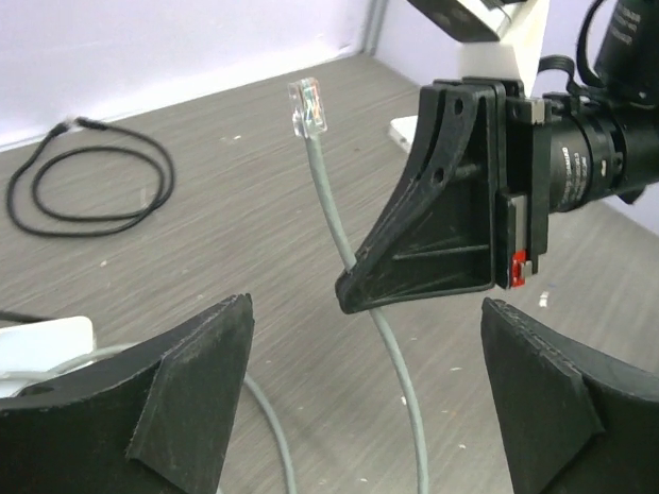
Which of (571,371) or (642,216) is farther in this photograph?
(642,216)

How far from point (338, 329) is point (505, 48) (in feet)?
1.040

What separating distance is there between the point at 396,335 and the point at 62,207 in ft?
1.235

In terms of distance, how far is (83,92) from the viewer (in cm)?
60.5

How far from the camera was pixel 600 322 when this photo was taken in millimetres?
520

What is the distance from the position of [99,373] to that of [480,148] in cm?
17.5

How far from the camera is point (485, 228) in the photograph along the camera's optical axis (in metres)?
0.217

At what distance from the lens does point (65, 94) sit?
1.941 feet

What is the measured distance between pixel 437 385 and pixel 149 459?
385 mm

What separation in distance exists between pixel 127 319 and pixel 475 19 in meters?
0.377

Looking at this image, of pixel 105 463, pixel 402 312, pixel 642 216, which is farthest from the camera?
pixel 642 216

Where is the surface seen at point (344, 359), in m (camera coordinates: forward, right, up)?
(0.436, 0.016, -0.107)

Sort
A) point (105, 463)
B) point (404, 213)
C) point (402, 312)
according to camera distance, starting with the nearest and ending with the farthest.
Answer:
point (105, 463)
point (404, 213)
point (402, 312)

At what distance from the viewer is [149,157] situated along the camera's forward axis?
1.912 ft

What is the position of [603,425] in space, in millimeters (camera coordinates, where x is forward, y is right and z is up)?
(67, 42, -28)

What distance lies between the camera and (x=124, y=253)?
481 mm

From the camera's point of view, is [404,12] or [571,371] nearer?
[571,371]

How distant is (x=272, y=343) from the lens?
0.437 metres

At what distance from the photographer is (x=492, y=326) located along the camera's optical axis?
13.0 centimetres

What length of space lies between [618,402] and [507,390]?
0.054m

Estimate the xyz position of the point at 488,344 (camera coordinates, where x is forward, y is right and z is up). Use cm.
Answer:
(13.3, 4.8, -2.9)

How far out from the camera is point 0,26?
506mm
